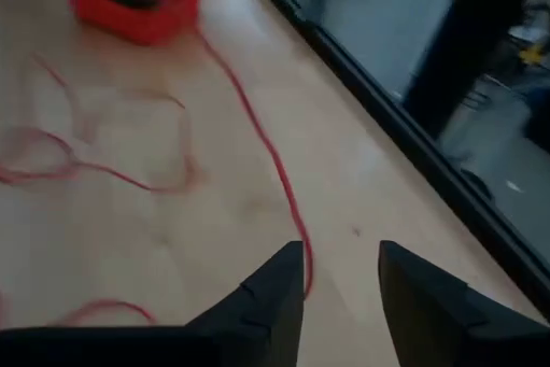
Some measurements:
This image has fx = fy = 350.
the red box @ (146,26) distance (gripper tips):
13 inches
